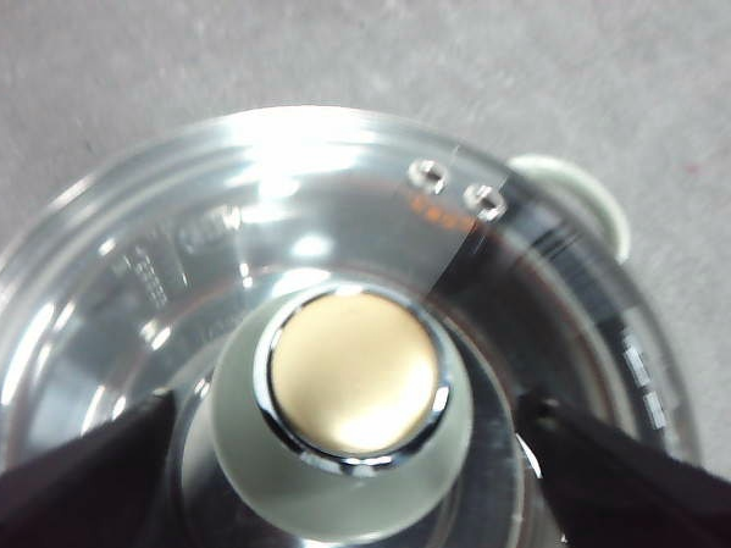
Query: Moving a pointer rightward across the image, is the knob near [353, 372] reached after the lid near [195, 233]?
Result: yes
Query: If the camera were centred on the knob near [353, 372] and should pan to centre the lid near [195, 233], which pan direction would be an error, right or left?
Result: right
